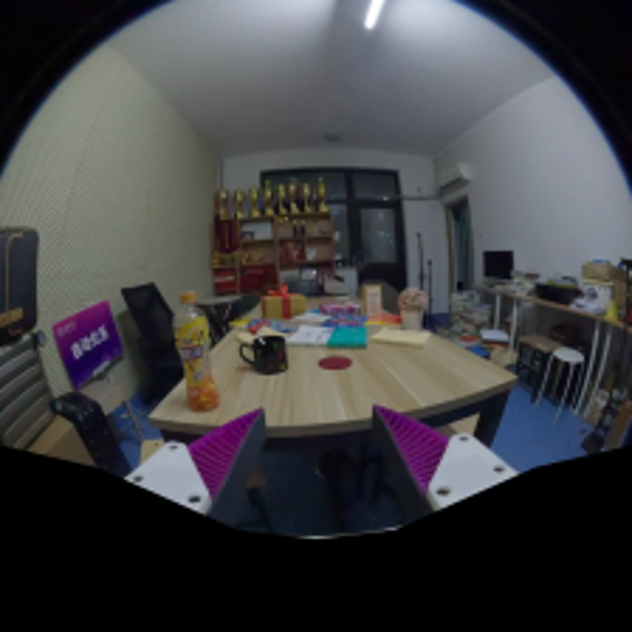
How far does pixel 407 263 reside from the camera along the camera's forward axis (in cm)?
392.1

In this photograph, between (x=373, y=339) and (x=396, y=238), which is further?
(x=396, y=238)

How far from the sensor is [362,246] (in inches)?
150.89

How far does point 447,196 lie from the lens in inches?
134.36

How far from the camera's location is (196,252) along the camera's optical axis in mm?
2870

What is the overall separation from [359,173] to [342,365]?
12.811 ft

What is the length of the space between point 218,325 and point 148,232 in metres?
1.124

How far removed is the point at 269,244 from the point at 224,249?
685 millimetres

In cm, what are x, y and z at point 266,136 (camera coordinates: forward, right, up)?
(283.6, -72.2, 258.4)

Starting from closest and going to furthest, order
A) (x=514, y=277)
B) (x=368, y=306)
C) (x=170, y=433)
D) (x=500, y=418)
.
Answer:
(x=170, y=433) → (x=500, y=418) → (x=368, y=306) → (x=514, y=277)

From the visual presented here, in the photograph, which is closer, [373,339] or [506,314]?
[373,339]

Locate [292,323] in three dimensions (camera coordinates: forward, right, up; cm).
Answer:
(107.8, -10.6, -3.5)

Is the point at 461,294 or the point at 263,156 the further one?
the point at 263,156

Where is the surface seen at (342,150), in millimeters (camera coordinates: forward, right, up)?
(3452, 441, 2742)

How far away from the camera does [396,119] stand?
237.6 centimetres

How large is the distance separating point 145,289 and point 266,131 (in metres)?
2.716

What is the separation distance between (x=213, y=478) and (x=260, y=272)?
360.7 cm

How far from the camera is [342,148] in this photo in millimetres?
3386

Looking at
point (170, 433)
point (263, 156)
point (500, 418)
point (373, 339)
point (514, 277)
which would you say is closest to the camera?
point (170, 433)

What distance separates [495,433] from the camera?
0.466m

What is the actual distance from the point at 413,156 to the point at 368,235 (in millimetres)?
1833

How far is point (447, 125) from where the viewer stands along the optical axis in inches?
87.69

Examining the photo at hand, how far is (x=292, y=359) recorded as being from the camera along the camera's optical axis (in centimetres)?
68.9
